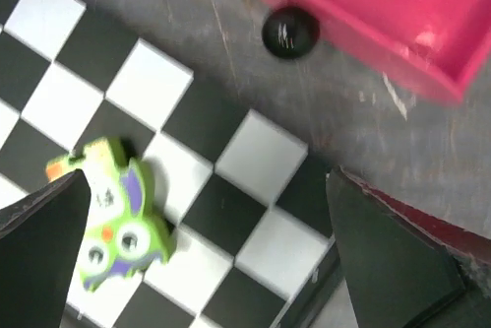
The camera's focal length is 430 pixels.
Is 20 cm more than the distance from the fingertips to the owl block?
1) Yes
2) No
Answer: 1
